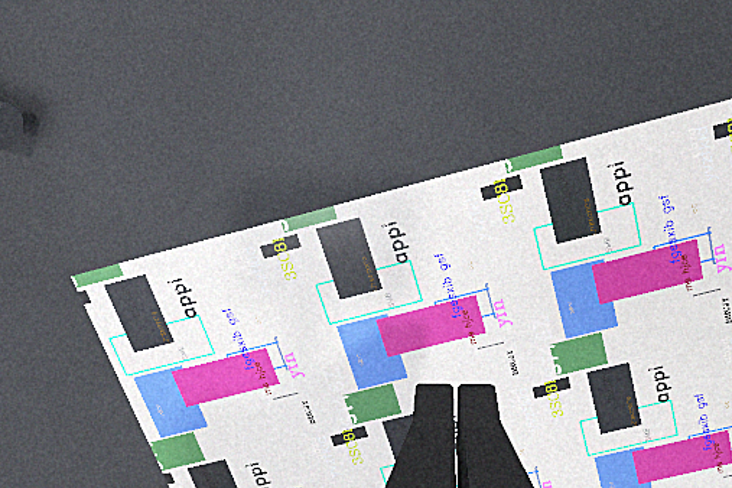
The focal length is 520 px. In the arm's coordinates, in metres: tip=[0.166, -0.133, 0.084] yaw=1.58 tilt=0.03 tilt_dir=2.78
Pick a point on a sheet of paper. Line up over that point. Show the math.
Sheet of paper: at (532, 292)
Going straight down, the gripper lands at: (447, 260)
Error right in the image ≈ 0.035 m
Error up in the image ≈ -0.013 m
Image right, in the arm's axes = (cos(yaw), sin(yaw)) = (cos(1.58), sin(1.58)) = (-0.009, 1.000)
Image up, in the arm's axes = (-sin(yaw), cos(yaw)) = (-1.000, -0.009)
Move = error right × image right + error up × image up = 0.035 × (-0.009, 1.000) + (-0.013) × (-1.000, -0.009) = (0.013, 0.035) m
Target = tip + move = (0.166, -0.133) + (0.013, 0.035) = (0.179, -0.098) m
Distance to move = √(0.013² + 0.035²) = 0.037 m
Already lined up (within 0.02 m)? 0.037 ≥ 0.02, so no
